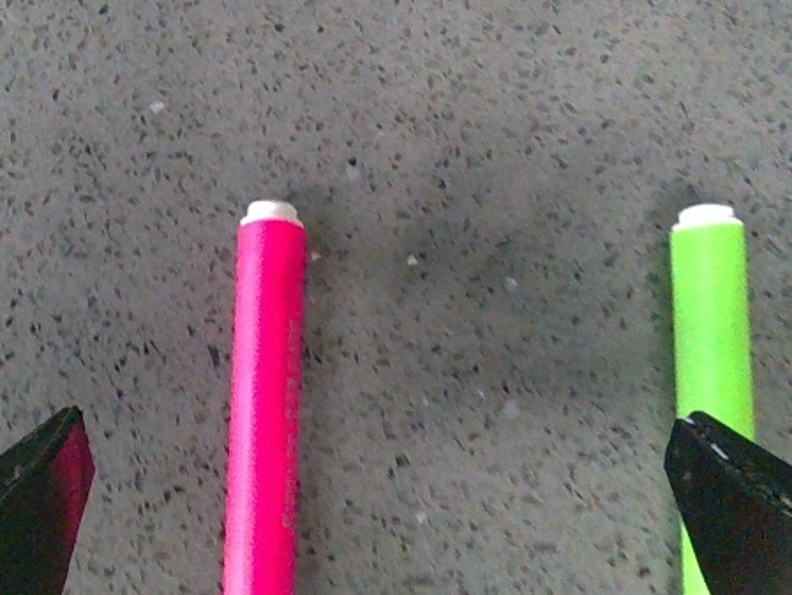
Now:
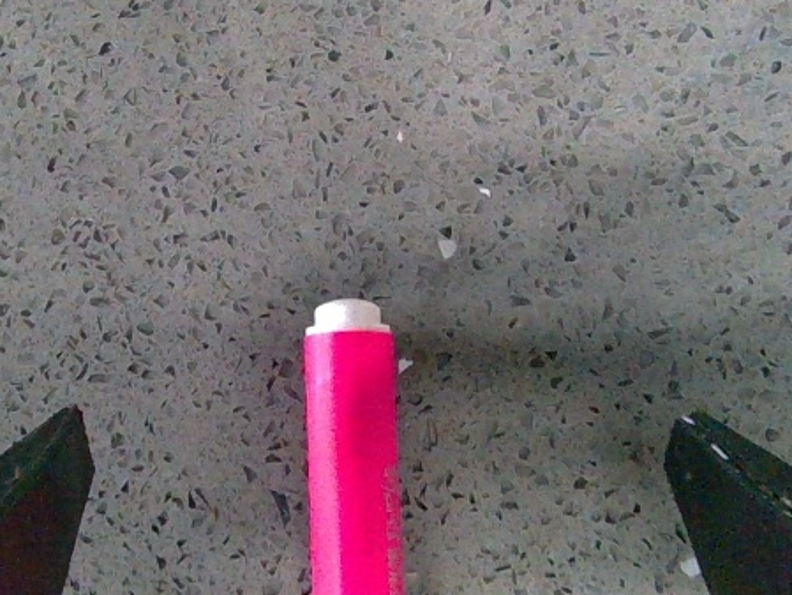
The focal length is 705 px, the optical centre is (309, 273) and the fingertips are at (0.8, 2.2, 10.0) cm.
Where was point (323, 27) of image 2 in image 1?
[273, 5]
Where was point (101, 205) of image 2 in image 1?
[92, 127]
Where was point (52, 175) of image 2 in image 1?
[55, 102]
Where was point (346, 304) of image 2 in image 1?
[272, 203]
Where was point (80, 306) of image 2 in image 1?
[71, 201]
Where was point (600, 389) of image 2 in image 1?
[456, 282]
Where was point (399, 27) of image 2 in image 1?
[329, 9]
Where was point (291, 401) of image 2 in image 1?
[227, 279]
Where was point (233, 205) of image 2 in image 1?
[194, 133]
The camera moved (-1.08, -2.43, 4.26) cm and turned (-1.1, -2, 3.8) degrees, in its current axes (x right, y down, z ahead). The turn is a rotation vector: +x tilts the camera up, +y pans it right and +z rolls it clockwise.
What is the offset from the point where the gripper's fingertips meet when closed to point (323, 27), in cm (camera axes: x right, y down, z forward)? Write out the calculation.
In image 1: (273, 5)
Lens distortion: small
With the camera's turn undone = (273, 5) rotated by (1.1, 2, -3.8) degrees = (279, -8)
Disparity in x = 279 - 323 = -44 px
Pixels from centre = 279 - 309 = -30 px
Depth = (focal length · move right - pixels from centre · move ahead) / disparity = (705 · (-1.08) - (-30) · 4.26) / (-44) = (-761.4 - (-127.8)) / (-44) = -633.6 / (-44) = 14.4 cm
Right of the camera = (x - centre x) · depth / focal length = (323 - 309) · 14.4 / 705 = 0.3 cm
Down from the camera = (y - centre y) · depth / focal length = (27 - 273) · 14.4 / 705 = -5.0 cm
Offset = (right, down, depth) - fingertips = (0.3, -5.0, 14.4) - (0.8, 2.2, 10.0) = (-0.5, -7.2, 4.4) cm
Between the fingers? no
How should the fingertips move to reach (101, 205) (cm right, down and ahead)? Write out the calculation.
In image 1: (92, 127)
Lens distortion: small
With the camera's turn undone = (92, 127) rotated by (1.1, 2, -3.8) degrees = (108, 128)
Disparity in y = 128 - 205 = -77 px
Pixels from centre = 128 - 273 = -145 px
Depth = (focal length · move down - pixels from centre · move ahead) / disparity = (705 · (-2.43) - (-145) · 4.26) / (-77) = (-1713.15 - (-617.7)) / (-77) = -1095.45 / (-77) = 14.2 cm
Right of the camera = (x - centre x) · depth / focal length = (101 - 309) · 14.2 / 705 = -4.2 cm
Down from the camera = (y - centre y) · depth / focal length = (205 - 273) · 14.2 / 705 = -1.4 cm
Offset = (right, down, depth) - fingertips = (-4.2, -1.4, 14.2) - (0.8, 2.2, 10.0) = (-5.0, -3.6, 4.2) cm
Between the fingers? no
